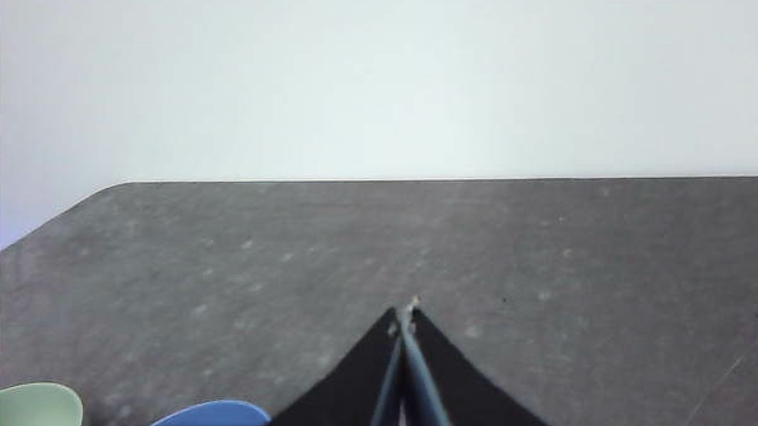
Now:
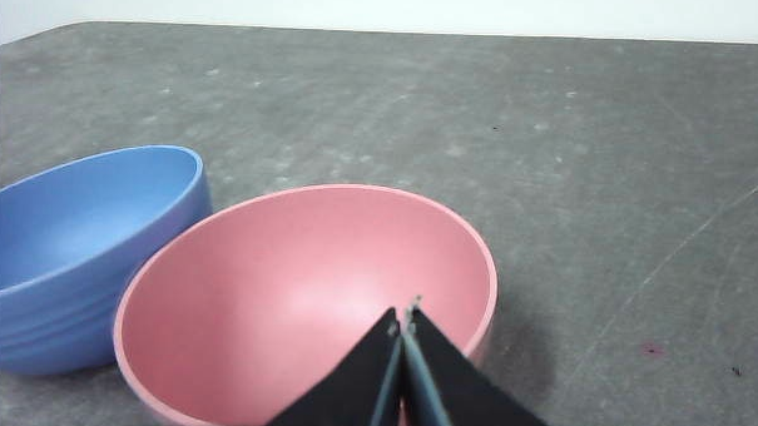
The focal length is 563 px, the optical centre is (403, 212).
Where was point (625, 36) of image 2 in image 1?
[609, 174]
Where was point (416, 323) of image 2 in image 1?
on the gripper
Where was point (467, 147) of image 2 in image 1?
[483, 326]
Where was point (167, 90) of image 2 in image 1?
[209, 271]
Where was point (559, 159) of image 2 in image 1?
[564, 337]
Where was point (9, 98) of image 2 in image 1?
[69, 290]
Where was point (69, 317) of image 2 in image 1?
out of view
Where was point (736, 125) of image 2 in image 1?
[714, 285]
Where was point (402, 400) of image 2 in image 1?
on the gripper
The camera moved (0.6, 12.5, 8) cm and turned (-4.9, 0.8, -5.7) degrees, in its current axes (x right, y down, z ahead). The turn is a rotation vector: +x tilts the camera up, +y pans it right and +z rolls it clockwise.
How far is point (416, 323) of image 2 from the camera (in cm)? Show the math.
Match in image 1: it moves with the camera, so can't triangulate
Estimated depth ≈ 11.9 cm
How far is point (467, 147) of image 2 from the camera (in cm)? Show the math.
Match in image 1: (483, 326)
Lens distortion: small
Corrected for the turn = (483, 326) rotated by (4.9, -0.8, 5.7) degrees = (465, 283)
Parallax in y = 283 - 147 = 136 px
Pixels from centre = 283 - 212 = 71 px
Depth = (focal length · move down - pixels from centre · move ahead) / parallax = (563 · 12.5 - 71 · 8) / 136 = (7037.5 - 568) / 136 = 6469.5 / 136 = 47.6 cm
